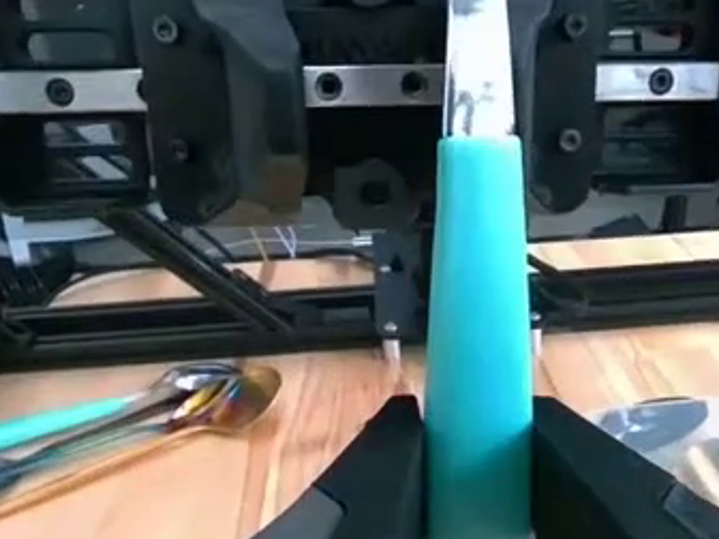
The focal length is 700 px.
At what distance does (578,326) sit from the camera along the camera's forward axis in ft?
1.721

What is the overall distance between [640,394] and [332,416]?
0.669 ft

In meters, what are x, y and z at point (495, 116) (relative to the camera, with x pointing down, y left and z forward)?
(-0.023, -0.020, 0.102)

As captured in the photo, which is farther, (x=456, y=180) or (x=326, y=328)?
(x=326, y=328)

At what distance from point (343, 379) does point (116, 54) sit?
35.2cm

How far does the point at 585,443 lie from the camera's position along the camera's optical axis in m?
0.083

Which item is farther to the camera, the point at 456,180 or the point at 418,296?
the point at 418,296

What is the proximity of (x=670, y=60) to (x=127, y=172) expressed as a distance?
134 mm

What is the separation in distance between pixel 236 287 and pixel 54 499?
0.626 ft

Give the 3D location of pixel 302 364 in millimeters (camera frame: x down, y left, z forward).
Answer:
(71, 41, 517)

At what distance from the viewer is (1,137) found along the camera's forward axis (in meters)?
0.171

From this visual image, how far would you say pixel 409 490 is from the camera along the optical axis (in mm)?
73

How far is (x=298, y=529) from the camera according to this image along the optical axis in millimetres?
64

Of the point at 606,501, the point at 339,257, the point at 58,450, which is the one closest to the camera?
the point at 606,501

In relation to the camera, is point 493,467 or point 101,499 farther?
point 101,499

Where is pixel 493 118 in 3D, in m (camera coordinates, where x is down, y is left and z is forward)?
(-0.022, -0.020, 0.102)

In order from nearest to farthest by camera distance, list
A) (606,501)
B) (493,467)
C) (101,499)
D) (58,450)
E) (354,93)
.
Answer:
1. (606,501)
2. (493,467)
3. (354,93)
4. (101,499)
5. (58,450)

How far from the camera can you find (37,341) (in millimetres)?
546

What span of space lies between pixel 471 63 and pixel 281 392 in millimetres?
401

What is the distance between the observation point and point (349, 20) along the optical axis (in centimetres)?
15.6

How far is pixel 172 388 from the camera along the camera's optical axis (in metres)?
0.485

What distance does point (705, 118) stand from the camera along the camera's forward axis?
0.551 feet

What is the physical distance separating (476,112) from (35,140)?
119mm
